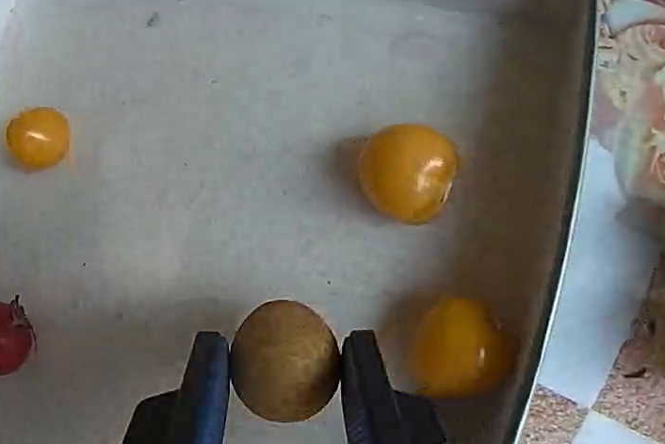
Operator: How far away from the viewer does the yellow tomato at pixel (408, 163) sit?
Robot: 13.3 centimeters.
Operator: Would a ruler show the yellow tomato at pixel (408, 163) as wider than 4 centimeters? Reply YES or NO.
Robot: NO.
